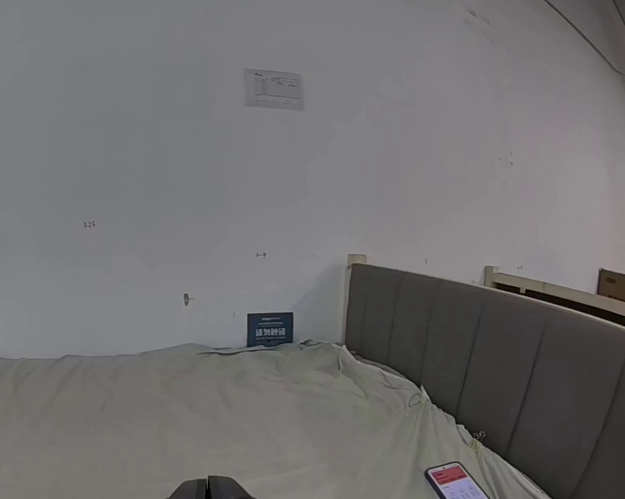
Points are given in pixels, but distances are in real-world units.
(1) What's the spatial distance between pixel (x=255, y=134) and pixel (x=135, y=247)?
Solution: Estimated: 58.8cm.
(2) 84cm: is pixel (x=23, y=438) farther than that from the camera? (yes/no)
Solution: No.
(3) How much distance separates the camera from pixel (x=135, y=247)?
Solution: It's 105.5cm away.
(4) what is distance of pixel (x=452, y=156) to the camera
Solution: 153.2cm or so.
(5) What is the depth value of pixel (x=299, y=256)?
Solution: About 127.0cm.
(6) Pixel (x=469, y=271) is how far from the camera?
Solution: Pixel (x=469, y=271) sits about 158.5cm away.
